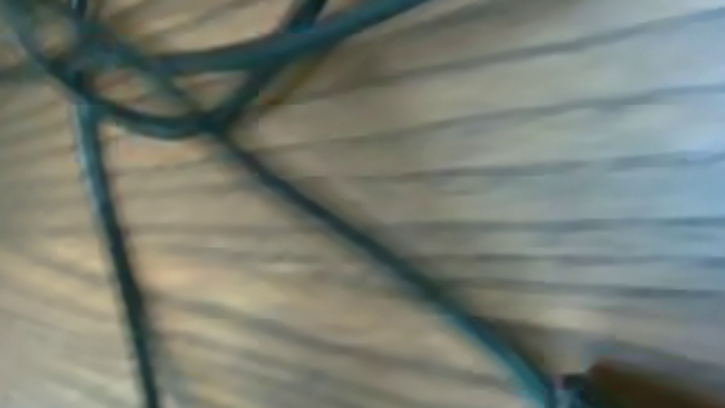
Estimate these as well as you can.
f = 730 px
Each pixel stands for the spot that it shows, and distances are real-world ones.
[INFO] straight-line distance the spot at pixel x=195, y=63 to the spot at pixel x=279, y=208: 4.1 cm
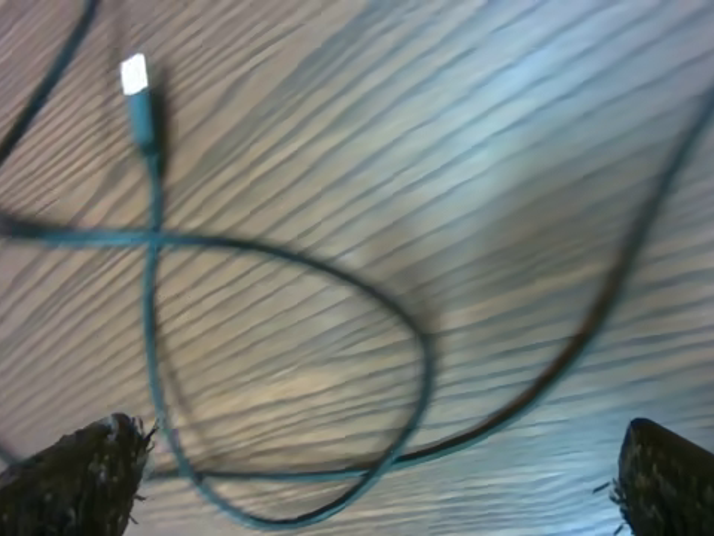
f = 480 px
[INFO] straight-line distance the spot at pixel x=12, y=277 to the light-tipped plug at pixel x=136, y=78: 14.3 cm
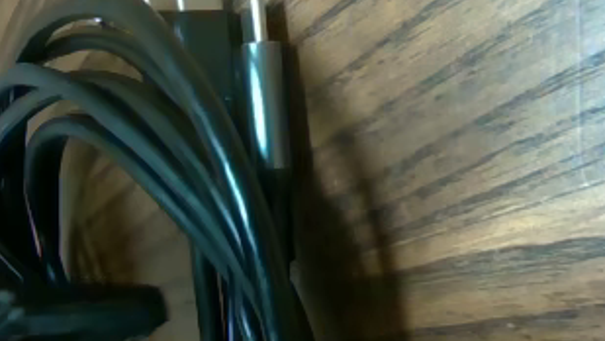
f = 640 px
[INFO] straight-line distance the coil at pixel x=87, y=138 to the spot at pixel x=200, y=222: 3.3 cm
